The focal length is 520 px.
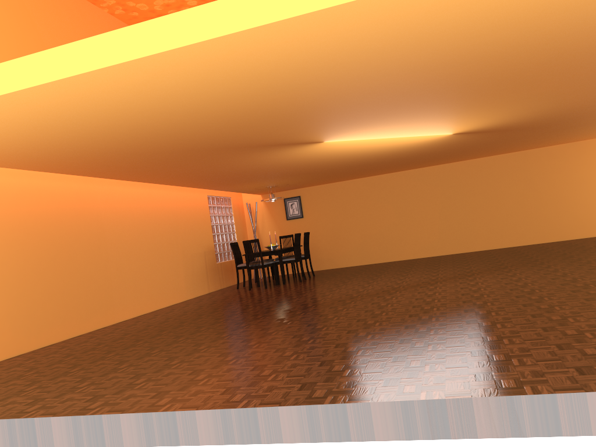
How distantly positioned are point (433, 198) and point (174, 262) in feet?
16.4

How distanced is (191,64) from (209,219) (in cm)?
674

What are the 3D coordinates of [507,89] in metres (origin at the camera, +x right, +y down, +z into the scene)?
(1.75, -1.12, 4.30)

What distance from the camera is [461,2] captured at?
2382 mm

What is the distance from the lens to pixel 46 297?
5.37 metres

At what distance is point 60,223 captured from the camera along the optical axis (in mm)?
5722

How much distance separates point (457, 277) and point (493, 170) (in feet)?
13.8

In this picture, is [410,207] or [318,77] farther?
[410,207]

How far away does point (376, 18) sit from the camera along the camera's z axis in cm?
244

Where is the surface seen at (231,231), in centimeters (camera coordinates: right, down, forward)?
(-131, 16, 1020)

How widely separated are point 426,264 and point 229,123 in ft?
17.2

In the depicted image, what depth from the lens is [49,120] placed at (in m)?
3.32

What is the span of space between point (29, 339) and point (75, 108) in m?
2.97

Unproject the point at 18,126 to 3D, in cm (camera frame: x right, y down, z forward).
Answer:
(-181, -63, 335)

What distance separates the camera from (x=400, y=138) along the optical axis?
239 inches

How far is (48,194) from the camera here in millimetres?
5597

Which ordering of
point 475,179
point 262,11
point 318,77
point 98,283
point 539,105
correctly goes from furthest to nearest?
1. point 475,179
2. point 98,283
3. point 539,105
4. point 318,77
5. point 262,11

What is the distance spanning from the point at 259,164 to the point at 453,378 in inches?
178

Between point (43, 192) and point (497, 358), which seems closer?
point (497, 358)

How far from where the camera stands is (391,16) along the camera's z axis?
244cm

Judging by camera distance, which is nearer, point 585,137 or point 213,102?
point 213,102

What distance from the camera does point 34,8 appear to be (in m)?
5.81

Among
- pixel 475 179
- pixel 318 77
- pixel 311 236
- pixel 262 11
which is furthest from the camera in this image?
pixel 311 236
